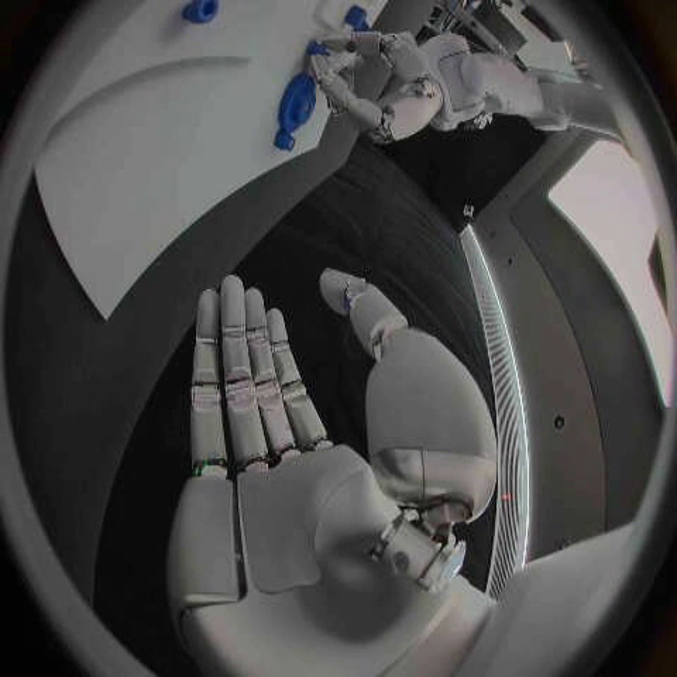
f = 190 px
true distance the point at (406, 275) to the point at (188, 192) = 51.9 inches
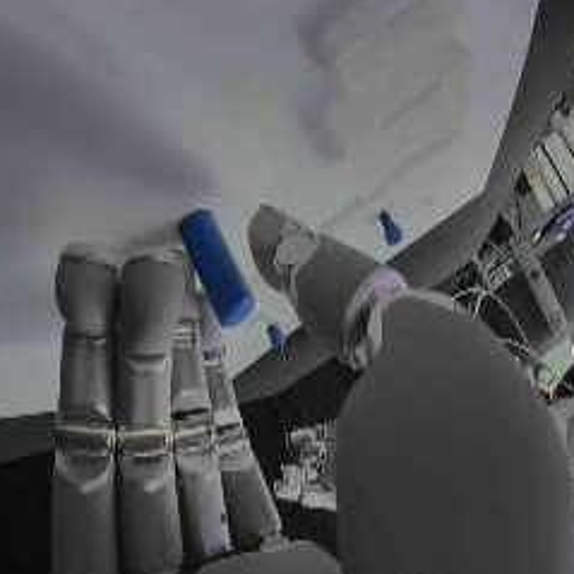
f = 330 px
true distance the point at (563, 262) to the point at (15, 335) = 64.4 inches
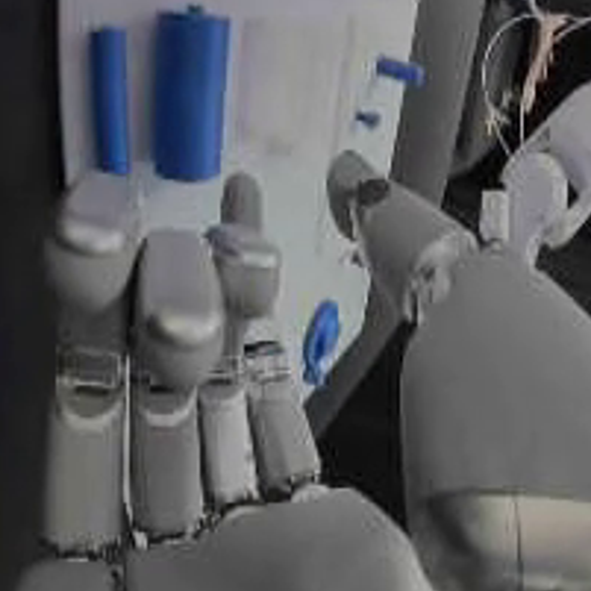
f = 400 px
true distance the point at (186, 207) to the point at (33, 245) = 3.1 inches
